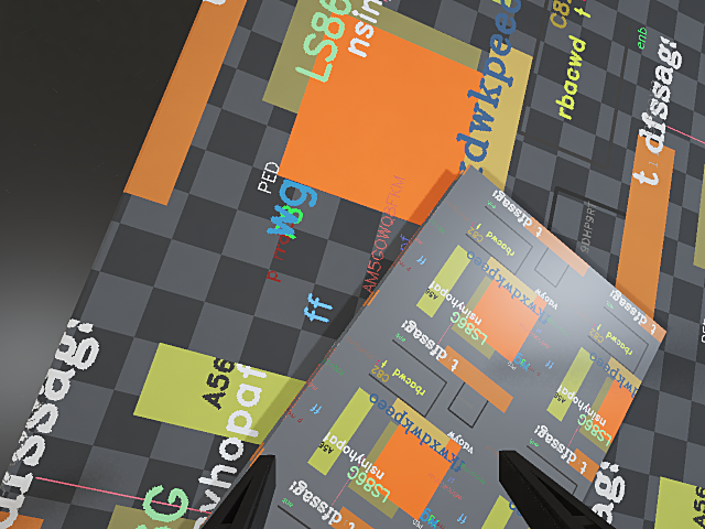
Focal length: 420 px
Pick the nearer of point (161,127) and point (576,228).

point (161,127)

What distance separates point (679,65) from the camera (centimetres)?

It's about 27.8 cm away.

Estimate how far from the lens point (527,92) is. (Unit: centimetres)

Roughly 24.7 cm from the viewpoint.

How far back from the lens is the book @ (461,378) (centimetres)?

Close to 20.2 cm.

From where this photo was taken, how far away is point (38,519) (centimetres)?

16.5 cm.

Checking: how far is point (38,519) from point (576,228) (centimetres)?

Approximately 29.2 cm.

